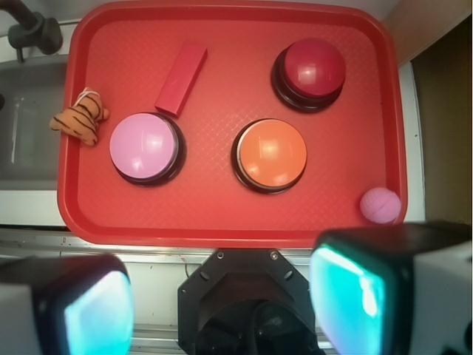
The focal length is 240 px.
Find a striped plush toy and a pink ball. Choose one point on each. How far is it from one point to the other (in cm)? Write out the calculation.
Striped plush toy: pixel (80, 117), depth ≈ 25.4 cm
Pink ball: pixel (380, 205), depth ≈ 26.2 cm
Gap across the image ≈ 34.1 cm
Depth gap = 26.2 − 25.4 = 0.8 cm
Distance = √(gap across the image² + depth gap²) = √(34.1² + 0.8²) = 34.1 cm
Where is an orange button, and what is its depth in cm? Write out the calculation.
Position in the image: (270, 152)
Edge pixels: (231, 156), (307, 156)
Apparent size = 307 − 231 = 76 px
True size ≈ 7.9 cm
Distance from the camera = focal length × true size ÷ apparent size = 240 × 7.9 ÷ 76 = 24.9 cm
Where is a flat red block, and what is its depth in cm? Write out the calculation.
Position in the image: (182, 77)
Edge pixels: (170, 72), (193, 83)
Apparent size = √((193 − 170)² + (83 − 72)²) = 25 px
True size ≈ 3.0 cm
Distance from the camera = focal length × true size ÷ apparent size = 240 × 3.0 ÷ 25 = 28.8 cm
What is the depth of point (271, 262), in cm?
26.4
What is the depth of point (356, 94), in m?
0.30
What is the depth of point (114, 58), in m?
0.29
